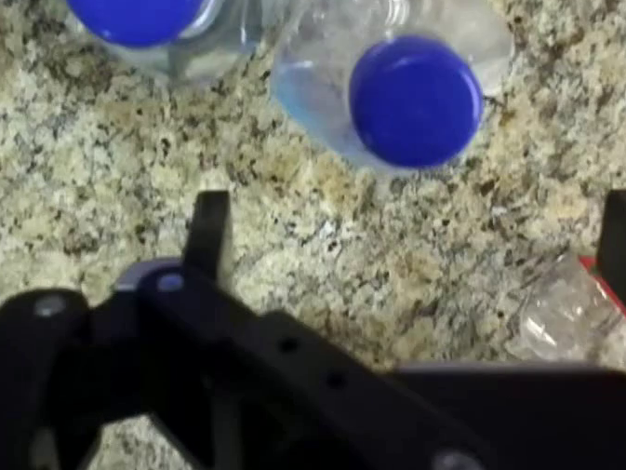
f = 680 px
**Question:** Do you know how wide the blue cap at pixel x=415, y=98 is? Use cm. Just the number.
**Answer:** 3.0

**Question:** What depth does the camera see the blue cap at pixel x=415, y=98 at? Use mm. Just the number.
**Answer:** 153

